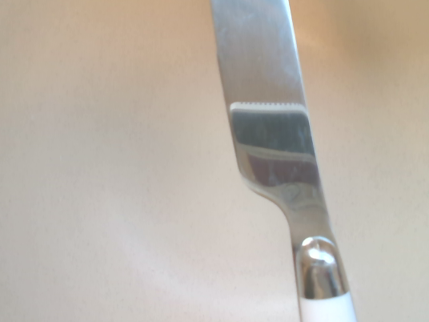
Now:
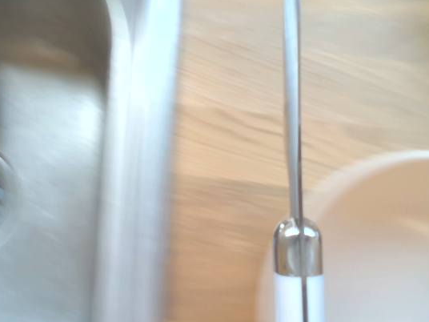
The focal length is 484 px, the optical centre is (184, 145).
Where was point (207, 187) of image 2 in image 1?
out of view
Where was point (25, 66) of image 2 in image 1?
out of view
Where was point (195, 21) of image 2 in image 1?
out of view
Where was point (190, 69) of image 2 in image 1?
out of view
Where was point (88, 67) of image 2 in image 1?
out of view
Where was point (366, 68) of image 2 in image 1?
out of view
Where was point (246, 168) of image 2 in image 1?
out of view
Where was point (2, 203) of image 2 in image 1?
out of view
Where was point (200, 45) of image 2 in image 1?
out of view
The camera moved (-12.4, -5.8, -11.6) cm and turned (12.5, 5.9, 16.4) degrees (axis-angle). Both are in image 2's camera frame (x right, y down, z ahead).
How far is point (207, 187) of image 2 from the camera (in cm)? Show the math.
Same point in image 1: out of view, so can't triangulate
Depth by eye: about 37.3 cm
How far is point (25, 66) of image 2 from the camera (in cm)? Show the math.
Same point in image 1: out of view, so can't triangulate
Depth by eye: about 53.2 cm
